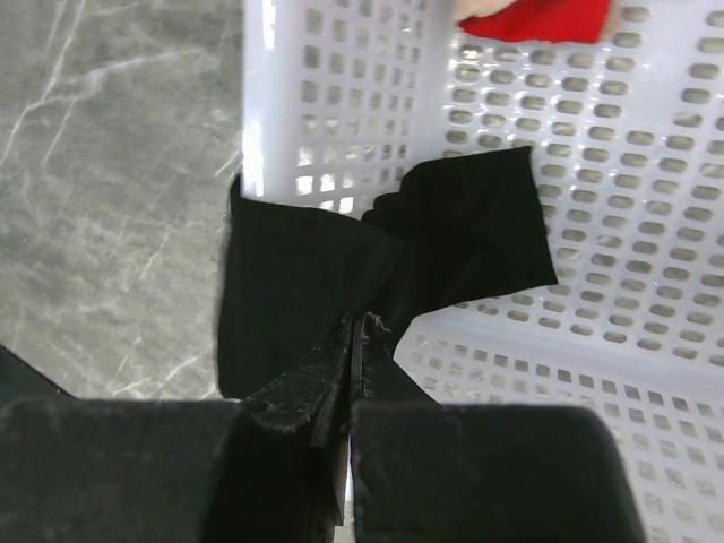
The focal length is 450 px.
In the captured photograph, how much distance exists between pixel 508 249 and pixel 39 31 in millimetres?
315

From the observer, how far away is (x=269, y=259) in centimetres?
15.1

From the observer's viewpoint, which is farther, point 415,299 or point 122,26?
point 122,26

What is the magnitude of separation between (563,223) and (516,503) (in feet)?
0.672

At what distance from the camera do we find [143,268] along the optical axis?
0.310 metres

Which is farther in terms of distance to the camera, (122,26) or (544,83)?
(122,26)

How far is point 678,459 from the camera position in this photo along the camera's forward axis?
0.186 m

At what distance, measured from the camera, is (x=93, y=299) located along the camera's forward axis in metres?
0.334

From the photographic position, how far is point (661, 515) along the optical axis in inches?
6.63

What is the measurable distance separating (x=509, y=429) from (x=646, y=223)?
0.208m

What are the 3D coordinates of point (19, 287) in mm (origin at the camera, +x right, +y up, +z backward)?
(-286, -15, -357)

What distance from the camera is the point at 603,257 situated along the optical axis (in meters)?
0.212

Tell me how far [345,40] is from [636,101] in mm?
129

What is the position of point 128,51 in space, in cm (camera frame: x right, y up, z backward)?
(-14.4, 13.0, -26.2)

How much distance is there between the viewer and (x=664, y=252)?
0.203m

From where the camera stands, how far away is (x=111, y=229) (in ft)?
1.009

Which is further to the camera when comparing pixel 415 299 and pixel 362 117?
pixel 415 299

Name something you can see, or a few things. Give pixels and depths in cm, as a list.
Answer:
- desk [102, 136]: 28.6 cm
- white laundry basket [589, 146]: 20.0 cm
- black sock [282, 284]: 15.2 cm
